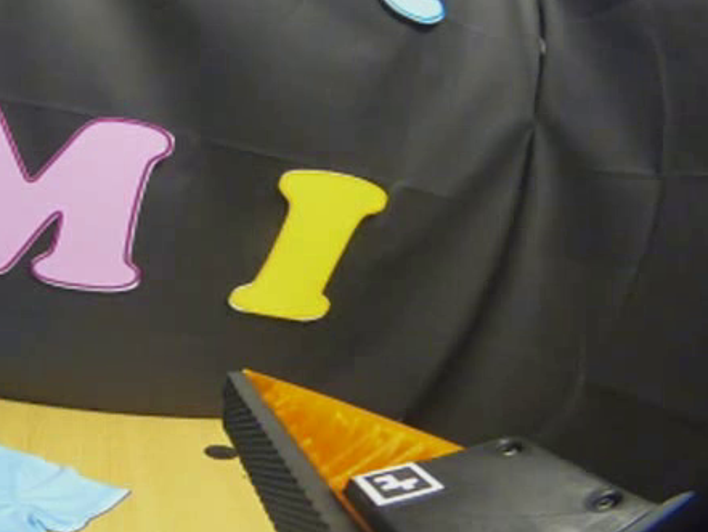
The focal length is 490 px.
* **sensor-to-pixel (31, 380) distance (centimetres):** 63.5
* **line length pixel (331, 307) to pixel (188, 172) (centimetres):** 36.3
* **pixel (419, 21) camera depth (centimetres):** 74.7
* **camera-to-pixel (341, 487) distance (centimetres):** 9.2
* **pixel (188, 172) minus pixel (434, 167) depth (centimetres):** -21.1
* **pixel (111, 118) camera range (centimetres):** 55.3
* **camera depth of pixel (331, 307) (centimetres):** 84.3
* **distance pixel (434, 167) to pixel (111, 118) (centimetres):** 55.4
